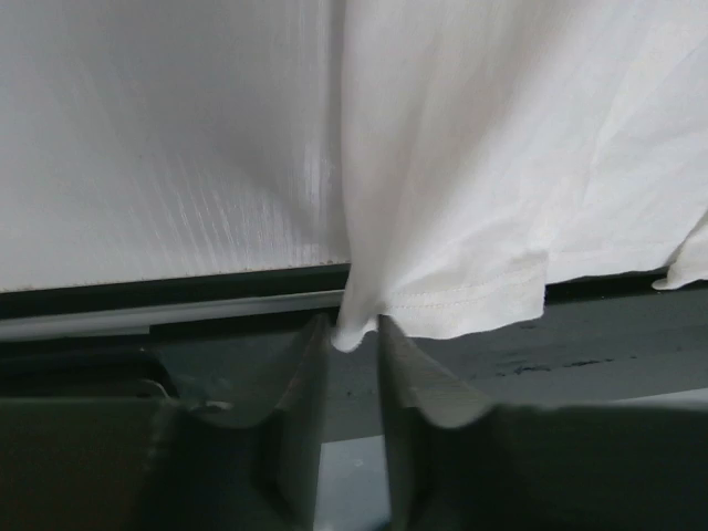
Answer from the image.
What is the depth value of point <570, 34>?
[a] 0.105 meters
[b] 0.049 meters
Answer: [a]
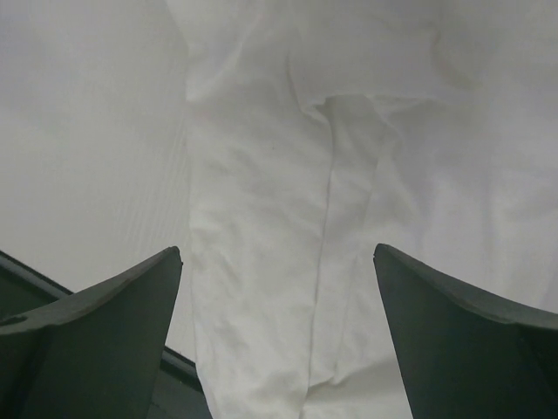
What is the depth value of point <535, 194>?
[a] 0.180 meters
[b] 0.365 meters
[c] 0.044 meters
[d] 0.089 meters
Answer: [a]
